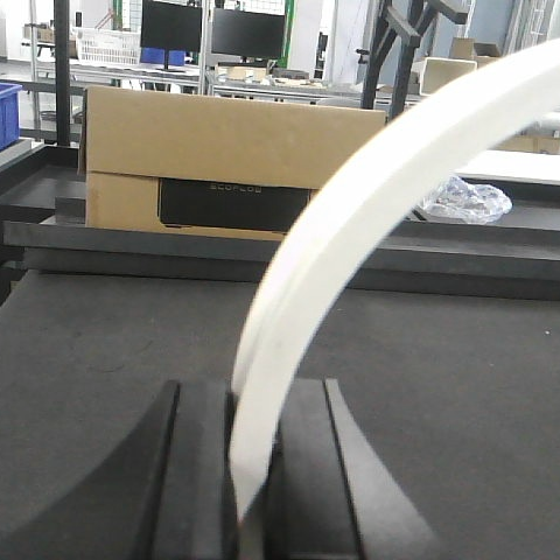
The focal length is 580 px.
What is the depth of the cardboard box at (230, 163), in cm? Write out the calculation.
Actual span ~ 20.9 cm
Edge pixels: (224, 236), (236, 100)
Span in pixels = sqrt((236 - 224)**2 + (236 - 100)**2) = 137 px
Distance from the camera = focal length * actual span / span in pixels = 580 * 20.9 / 137 = 88.5 cm
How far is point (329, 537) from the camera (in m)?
0.068
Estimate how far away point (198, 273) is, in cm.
92.0
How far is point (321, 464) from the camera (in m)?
0.080
